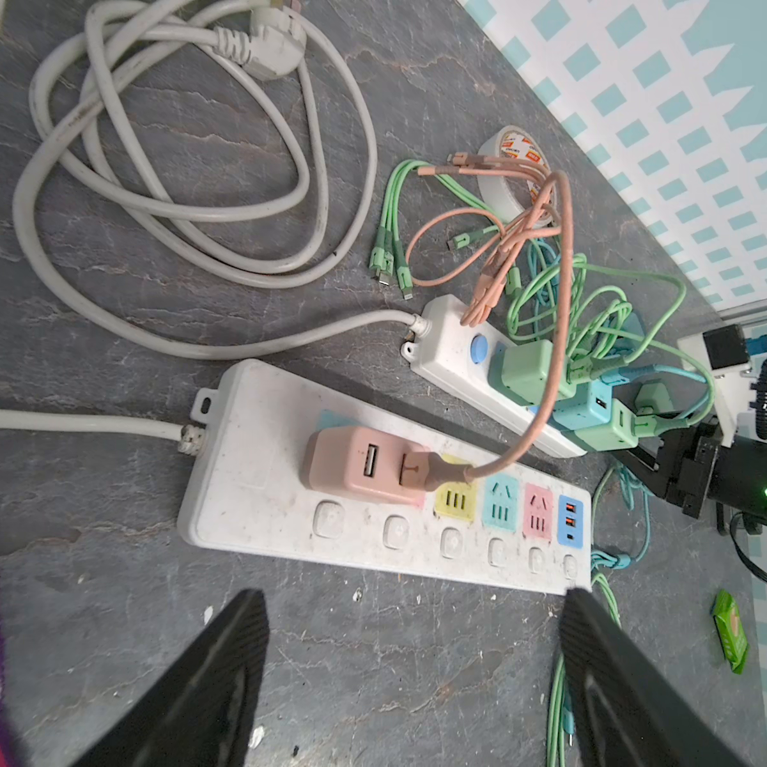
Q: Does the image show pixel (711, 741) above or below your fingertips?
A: Below
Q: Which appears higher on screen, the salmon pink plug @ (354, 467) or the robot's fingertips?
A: The salmon pink plug @ (354, 467)
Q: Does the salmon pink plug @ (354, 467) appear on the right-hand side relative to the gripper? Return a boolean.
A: False
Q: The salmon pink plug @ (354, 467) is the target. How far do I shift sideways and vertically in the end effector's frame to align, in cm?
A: 2 cm to the left / 2 cm down
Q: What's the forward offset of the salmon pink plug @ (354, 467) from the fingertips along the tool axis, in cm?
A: Roughly 7 cm
